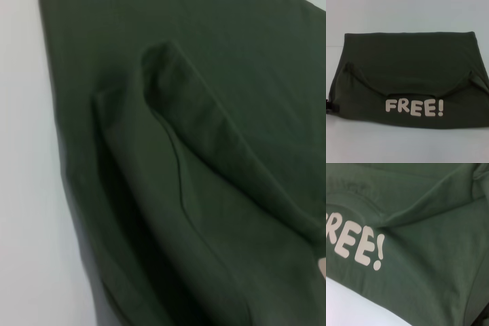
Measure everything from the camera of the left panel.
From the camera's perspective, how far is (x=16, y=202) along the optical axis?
0.663 feet

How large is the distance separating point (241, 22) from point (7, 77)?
0.282 m

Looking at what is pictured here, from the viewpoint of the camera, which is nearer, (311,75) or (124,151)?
(124,151)

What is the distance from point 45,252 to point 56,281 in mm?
15

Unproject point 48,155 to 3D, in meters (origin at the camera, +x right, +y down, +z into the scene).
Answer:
(-0.062, -0.004, 0.224)

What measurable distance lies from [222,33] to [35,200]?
0.917 ft

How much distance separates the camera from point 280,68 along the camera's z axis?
43.8cm

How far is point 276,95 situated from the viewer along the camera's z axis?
0.406m

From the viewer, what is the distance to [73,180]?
0.736 ft

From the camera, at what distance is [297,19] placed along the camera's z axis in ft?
1.705

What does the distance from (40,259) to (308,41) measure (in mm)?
436

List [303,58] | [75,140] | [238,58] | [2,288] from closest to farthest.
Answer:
[2,288] → [75,140] → [238,58] → [303,58]

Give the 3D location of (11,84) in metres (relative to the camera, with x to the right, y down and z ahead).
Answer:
(-0.084, -0.044, 0.233)

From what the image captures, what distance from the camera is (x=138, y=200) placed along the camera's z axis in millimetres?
240

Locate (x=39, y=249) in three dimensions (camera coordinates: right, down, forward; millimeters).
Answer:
(-58, 41, 197)

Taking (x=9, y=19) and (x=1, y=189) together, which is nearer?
(x=1, y=189)

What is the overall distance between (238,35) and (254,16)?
2.07 inches

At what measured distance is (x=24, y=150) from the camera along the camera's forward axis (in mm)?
218

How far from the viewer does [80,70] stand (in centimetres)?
26.9

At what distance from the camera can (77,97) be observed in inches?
10.04

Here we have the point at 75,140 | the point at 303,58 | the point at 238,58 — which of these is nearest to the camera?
the point at 75,140

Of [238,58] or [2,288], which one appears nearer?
[2,288]

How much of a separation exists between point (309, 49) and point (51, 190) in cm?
39.7
